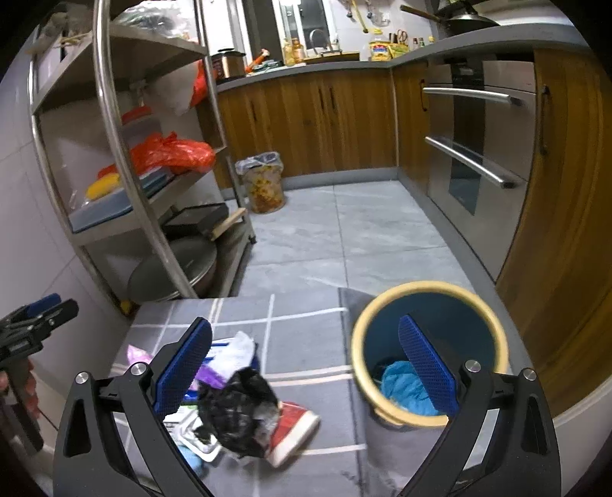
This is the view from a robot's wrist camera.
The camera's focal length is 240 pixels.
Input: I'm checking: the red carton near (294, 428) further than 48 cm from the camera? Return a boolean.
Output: False
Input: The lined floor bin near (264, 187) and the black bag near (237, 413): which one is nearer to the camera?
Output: black bag
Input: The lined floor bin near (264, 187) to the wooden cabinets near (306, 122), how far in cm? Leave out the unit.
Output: 47.7
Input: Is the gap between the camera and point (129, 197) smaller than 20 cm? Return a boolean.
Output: False
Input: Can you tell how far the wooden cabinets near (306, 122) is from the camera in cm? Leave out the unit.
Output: 123.4
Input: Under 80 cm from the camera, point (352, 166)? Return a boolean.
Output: False
